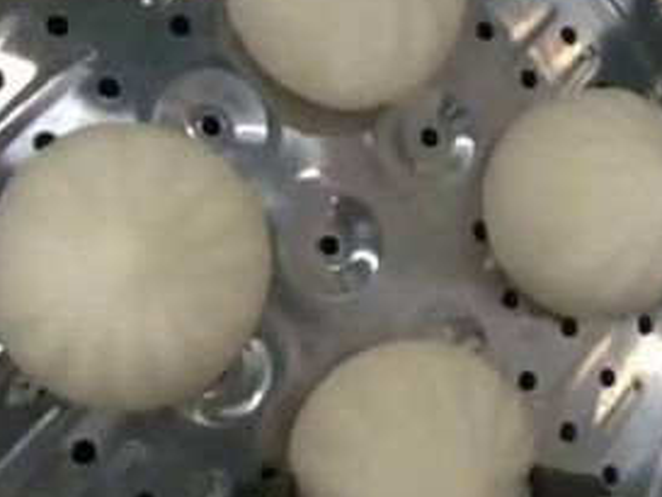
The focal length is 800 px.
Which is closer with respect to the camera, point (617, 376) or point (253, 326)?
point (253, 326)

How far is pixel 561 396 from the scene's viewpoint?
0.260 m

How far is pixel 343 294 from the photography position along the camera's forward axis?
9.90 inches

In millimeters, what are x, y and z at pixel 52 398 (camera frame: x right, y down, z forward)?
(-77, 42, 225)

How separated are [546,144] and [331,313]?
0.276 feet

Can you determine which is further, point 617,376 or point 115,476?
point 617,376

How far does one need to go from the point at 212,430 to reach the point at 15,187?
0.281 feet

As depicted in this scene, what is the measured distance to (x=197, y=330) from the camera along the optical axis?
0.664ft

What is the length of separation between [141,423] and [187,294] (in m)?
0.052

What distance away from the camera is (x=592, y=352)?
26.4 centimetres

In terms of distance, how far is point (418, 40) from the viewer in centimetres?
23.5

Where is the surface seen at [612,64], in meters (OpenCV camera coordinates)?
(0.100, -0.065, 0.283)

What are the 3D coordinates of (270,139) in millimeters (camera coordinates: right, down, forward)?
(-19, -34, 256)

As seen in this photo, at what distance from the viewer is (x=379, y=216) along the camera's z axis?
259 millimetres

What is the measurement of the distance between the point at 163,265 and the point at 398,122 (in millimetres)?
104

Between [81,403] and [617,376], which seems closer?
[81,403]

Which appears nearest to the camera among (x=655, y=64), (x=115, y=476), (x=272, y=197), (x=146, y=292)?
(x=146, y=292)

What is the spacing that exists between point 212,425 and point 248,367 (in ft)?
0.066

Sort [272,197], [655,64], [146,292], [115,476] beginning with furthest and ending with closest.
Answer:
[655,64] > [272,197] > [115,476] > [146,292]

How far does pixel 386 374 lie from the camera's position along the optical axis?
23.9cm

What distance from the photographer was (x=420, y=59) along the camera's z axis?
0.783 ft

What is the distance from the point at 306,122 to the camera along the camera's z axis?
259 millimetres
